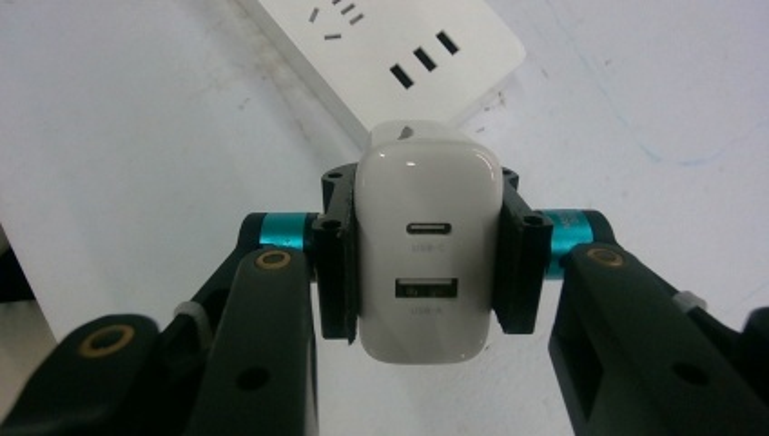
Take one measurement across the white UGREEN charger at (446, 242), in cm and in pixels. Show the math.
Physical size ~ 3.2 cm
Opposite edges: (360, 242), (496, 242)
Size in the image = 496 - 360 = 136 px
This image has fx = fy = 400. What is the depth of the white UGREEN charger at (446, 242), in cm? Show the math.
Depth = focal length * physical size / size in the image = 400 * 3.2 / 136 = 9.4 cm
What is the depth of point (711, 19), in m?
0.235
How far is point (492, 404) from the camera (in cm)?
18.8
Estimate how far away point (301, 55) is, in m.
0.179
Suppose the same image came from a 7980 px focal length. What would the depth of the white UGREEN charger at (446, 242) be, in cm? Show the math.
Depth = focal length * physical size / size in the image = 7980 * 3.2 / 136 = 187.8 cm
